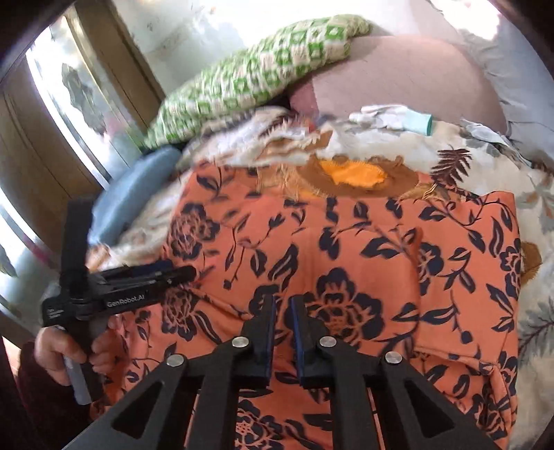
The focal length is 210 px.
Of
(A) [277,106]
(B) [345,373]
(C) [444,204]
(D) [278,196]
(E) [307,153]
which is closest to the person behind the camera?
(B) [345,373]

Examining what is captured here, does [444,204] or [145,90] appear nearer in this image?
[444,204]

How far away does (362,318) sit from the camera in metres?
0.142

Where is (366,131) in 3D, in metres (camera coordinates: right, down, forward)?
(0.167, -0.218, 0.347)

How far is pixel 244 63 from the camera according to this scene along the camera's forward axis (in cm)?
36.1

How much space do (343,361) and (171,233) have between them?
0.274 metres

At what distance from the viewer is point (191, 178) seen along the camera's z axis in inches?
10.96

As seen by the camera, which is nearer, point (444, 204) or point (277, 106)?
point (444, 204)

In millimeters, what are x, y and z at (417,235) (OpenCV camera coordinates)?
(115, -7, 152)

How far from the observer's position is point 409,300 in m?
0.128

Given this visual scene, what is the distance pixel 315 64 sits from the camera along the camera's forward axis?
0.328 metres

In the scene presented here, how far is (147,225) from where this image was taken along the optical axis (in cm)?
38.0

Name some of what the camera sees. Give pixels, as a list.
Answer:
- window (70, 114)

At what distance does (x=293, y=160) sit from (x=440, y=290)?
0.290m

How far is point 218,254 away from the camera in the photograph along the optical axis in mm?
236

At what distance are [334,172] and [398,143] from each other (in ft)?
0.491

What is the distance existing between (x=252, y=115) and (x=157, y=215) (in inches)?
13.45

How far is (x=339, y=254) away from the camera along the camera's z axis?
0.554 feet
